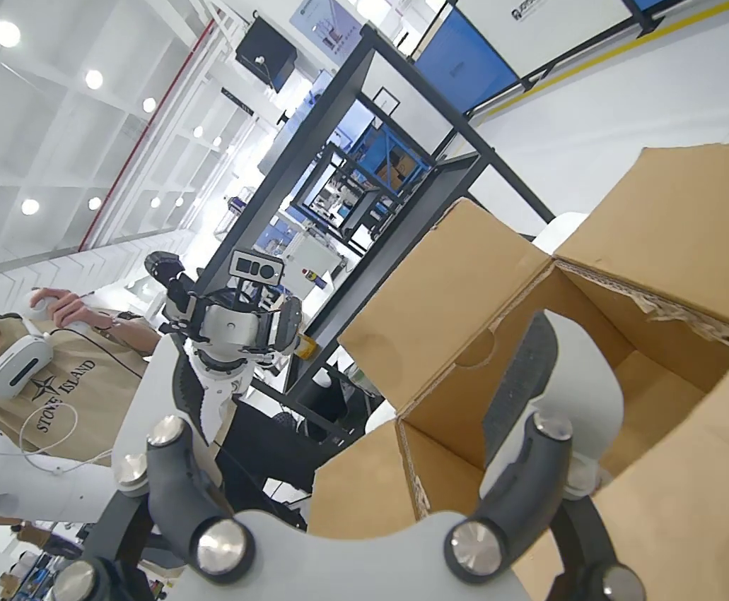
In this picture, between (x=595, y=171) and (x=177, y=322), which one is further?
(x=595, y=171)

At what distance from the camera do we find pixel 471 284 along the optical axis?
0.352 metres

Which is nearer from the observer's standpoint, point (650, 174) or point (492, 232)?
point (650, 174)

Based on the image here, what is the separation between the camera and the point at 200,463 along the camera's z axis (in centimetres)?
7.5

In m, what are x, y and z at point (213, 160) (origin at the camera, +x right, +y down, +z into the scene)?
(-2.321, -2.076, 5.112)

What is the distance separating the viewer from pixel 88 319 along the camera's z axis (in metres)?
0.916

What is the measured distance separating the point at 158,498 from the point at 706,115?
190.4cm

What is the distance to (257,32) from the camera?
344.5 centimetres

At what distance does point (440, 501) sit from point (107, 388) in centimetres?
87.9

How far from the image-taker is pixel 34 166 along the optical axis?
366.8cm

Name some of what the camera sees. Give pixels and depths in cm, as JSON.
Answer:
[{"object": "box", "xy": [665, 265], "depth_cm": 21.5}]

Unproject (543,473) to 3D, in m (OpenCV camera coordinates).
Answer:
(0.035, 0.034, 0.066)

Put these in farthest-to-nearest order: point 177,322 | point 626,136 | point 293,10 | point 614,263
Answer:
1. point 293,10
2. point 626,136
3. point 177,322
4. point 614,263

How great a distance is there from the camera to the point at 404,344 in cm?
37.6

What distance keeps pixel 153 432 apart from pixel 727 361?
0.291 m

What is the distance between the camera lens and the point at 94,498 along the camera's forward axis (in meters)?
0.482

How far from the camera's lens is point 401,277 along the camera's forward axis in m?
0.375

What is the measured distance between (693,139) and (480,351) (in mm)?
1514
